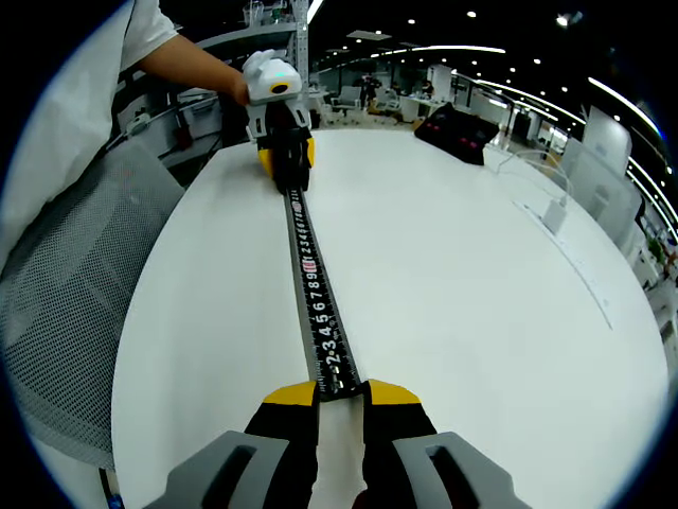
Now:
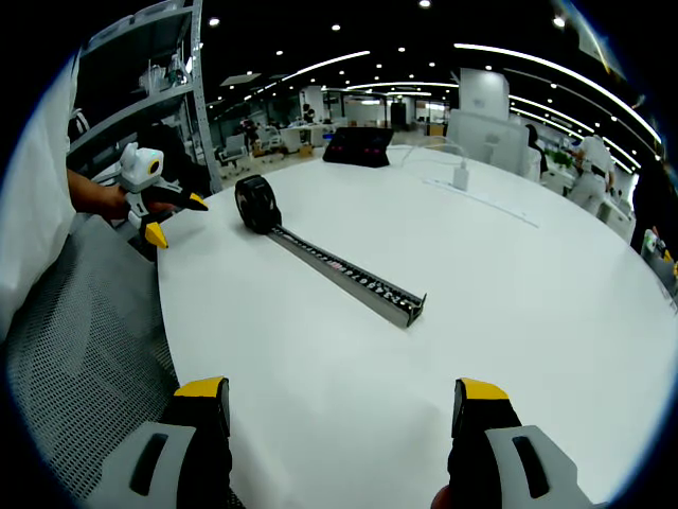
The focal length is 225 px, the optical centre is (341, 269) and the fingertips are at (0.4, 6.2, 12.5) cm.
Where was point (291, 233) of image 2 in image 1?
[305, 204]
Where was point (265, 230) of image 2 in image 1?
[282, 190]
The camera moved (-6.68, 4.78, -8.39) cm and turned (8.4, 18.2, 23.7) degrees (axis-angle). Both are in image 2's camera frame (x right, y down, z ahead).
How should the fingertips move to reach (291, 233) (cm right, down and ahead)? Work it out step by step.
In image 1: (305, 204)
Lens distortion: small
Without the rotation = (305, 204) rotated by (-8.4, -18.2, -23.7) degrees = (209, 269)
Parallax in x = 209 - 291 = -82 px
Pixels from centre = 209 - 341 = -132 px
Depth = (focal length * move right - pixels from centre * move ahead) / parallax = (225 * (-6.68) - (-132) * (-8.39)) / (-82) = (-1503 - 1107.48) / (-82) = -2610.48 / (-82) = 31.8 cm
Right of the camera ~ -7.2 cm
Down from the camera ~ -5.2 cm
Offset = (right, down, depth) - fingertips = (-7.2, -5.2, 31.8) - (0.4, 6.2, 12.5) = (-7.6, -11.4, 19.3) cm
If I closed now, would that point be between the fingertips? no
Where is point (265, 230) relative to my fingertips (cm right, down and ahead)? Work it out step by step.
In image 1: (282, 190)
Lens distortion: small
Without the rotation = (282, 190) rotated by (-8.4, -18.2, -23.7) degrees = (176, 265)
Parallax in x = 176 - 265 = -89 px
Pixels from centre = 176 - 341 = -165 px
Depth = (focal length * move right - pixels from centre * move ahead) / parallax = (225 * (-6.68) - (-165) * (-8.39)) / (-89) = (-1503 - 1384.35) / (-89) = -2887.35 / (-89) = 32.4 cm
Right of the camera ~ -11.6 cm
Down from the camera ~ -5.9 cm
Offset = (right, down, depth) - fingertips = (-11.6, -5.9, 32.4) - (0.4, 6.2, 12.5) = (-12.0, -12.1, 19.9) cm
If I closed now, would that point be between the fingertips? no
